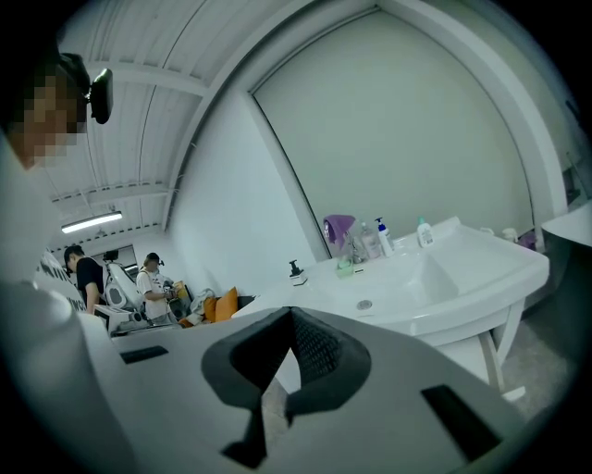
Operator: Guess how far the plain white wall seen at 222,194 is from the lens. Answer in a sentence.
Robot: From the viewpoint of this photo, the plain white wall seen at 222,194 is 1.253 metres away.
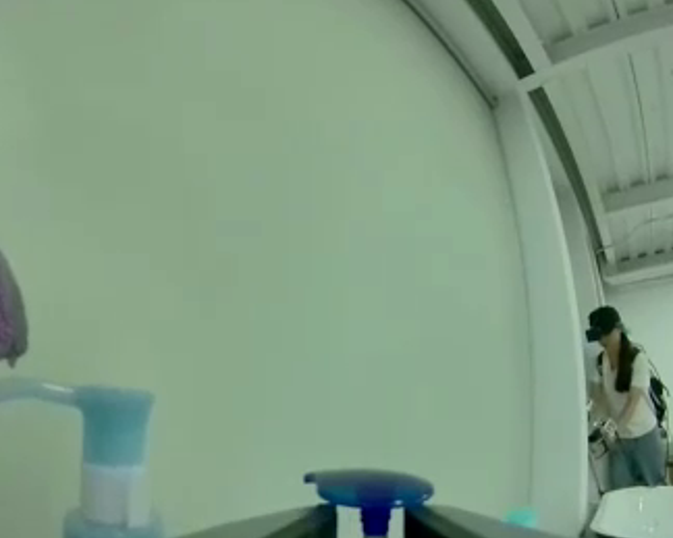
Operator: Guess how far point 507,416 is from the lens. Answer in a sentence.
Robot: From the viewpoint of this photo, point 507,416 is 0.760 metres away.
